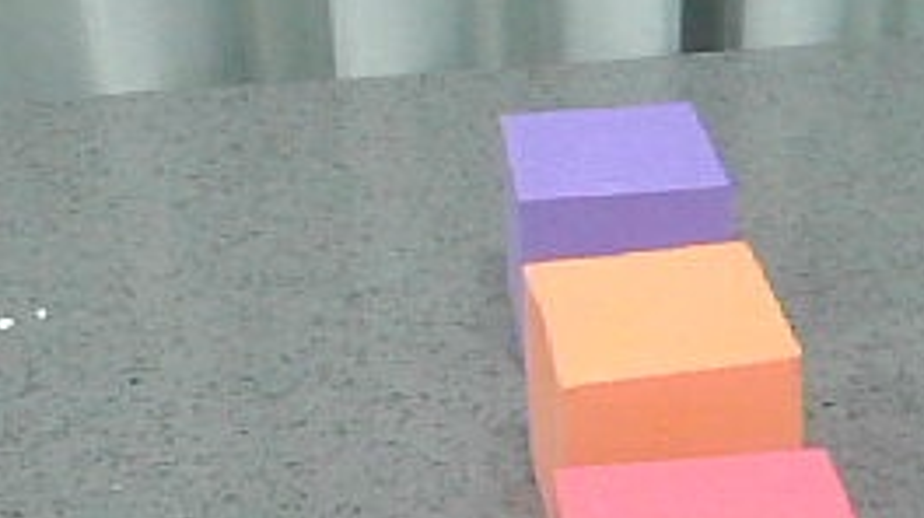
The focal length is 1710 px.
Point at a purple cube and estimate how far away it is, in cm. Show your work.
Location: (607, 180)
Endpoints: (514, 199), (730, 180)
Span in the image = sqrt((730 - 514)^2 + (199 - 180)^2) = 217 px
Real span: about 6.2 cm
Distance from the camera = focal length * real span / span in the image = 1710 * 6.2 / 217 = 48.9 cm
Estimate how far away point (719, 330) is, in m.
0.415
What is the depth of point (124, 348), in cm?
52.8
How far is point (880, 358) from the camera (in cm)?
51.8
